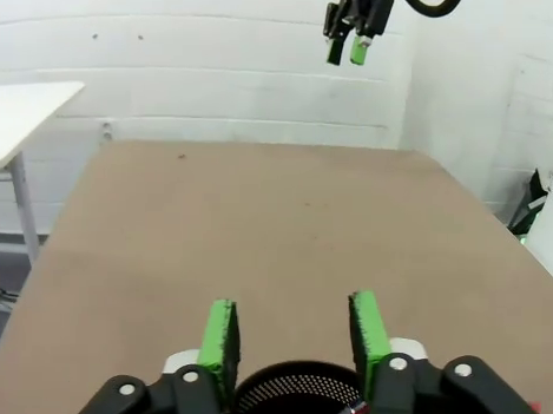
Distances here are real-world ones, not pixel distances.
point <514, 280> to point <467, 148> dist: 155 cm
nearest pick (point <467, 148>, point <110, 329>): point <110, 329>
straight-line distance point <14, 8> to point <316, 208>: 144 cm
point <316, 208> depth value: 55 cm
